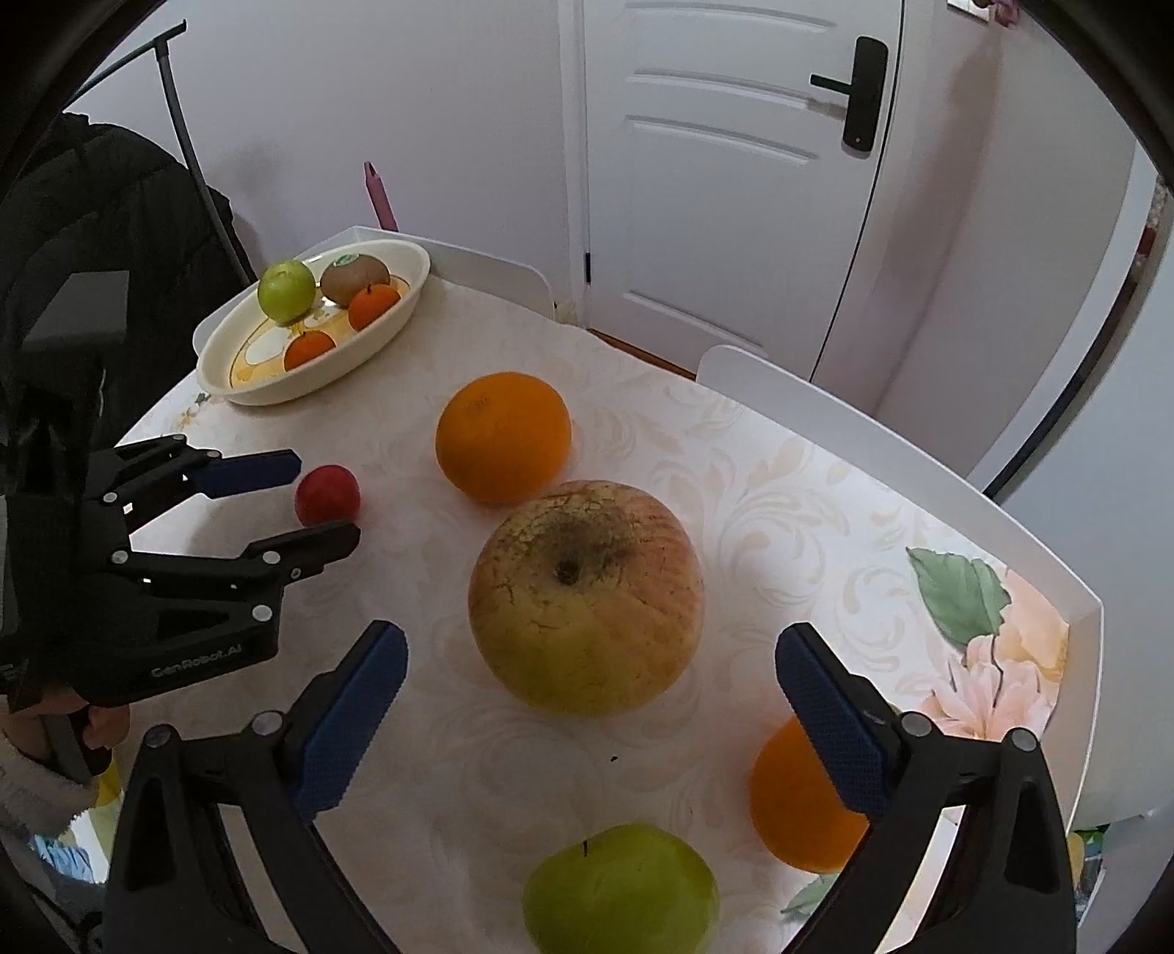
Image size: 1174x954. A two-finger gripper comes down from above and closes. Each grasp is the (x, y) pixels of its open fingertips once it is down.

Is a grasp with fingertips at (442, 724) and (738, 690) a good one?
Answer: No

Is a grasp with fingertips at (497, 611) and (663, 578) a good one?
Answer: No

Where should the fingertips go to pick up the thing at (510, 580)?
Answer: [[443, 616], [721, 595]]

